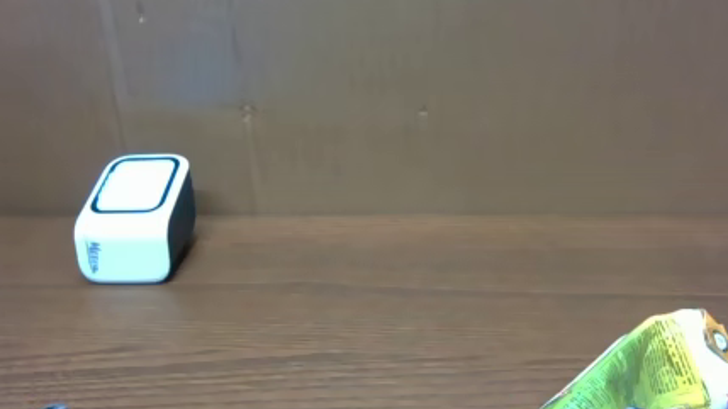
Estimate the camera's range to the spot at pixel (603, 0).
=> Around 53.9 cm
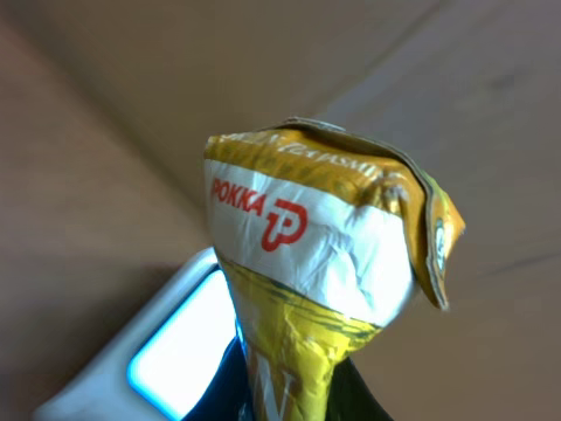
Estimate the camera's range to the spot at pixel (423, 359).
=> Around 30.9 cm
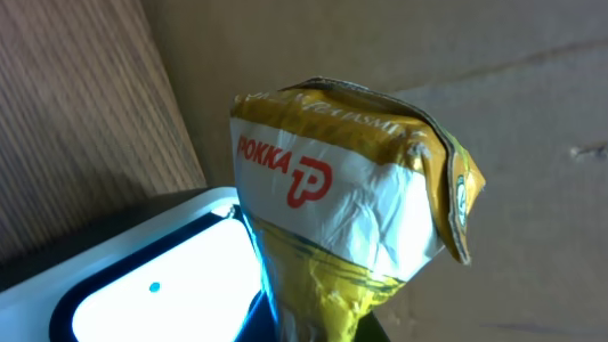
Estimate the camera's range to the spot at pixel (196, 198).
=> Around 15.7 cm
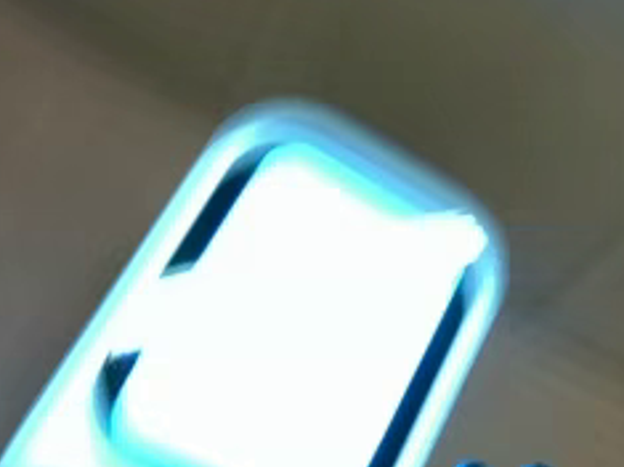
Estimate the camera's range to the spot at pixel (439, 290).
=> Around 23.2 cm
